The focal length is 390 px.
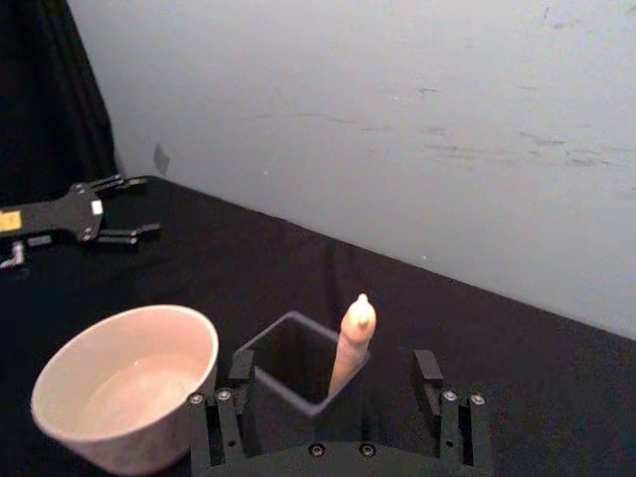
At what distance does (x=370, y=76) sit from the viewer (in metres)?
0.454

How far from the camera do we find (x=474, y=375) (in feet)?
1.163

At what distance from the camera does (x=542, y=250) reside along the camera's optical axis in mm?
408

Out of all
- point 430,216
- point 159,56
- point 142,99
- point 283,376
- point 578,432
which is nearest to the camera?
point 283,376

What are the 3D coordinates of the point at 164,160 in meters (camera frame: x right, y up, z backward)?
(-0.328, 0.170, -0.845)

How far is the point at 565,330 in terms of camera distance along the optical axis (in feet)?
1.293

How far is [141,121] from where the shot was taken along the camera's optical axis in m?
0.843

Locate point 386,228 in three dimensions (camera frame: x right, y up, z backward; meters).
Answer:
(0.095, 0.015, -0.531)

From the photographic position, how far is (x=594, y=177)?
13.83 inches

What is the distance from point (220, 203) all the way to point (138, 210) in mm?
155

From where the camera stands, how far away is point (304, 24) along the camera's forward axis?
1.583 feet

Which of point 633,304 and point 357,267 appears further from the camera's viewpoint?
point 357,267

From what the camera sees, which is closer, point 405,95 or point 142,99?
point 405,95

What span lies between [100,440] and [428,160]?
1.310 feet

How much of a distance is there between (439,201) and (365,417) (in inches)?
10.25

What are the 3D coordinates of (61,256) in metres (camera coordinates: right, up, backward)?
(-0.386, -0.027, -0.588)

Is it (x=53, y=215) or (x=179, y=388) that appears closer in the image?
(x=179, y=388)

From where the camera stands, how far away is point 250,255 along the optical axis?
56.1cm

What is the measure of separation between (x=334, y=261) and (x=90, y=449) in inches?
13.72

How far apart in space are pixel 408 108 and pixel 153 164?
652 millimetres

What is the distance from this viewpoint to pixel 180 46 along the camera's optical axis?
2.151ft

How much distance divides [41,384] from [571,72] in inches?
19.16

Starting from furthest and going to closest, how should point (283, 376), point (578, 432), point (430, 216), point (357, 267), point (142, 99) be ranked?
point (142, 99)
point (357, 267)
point (430, 216)
point (578, 432)
point (283, 376)
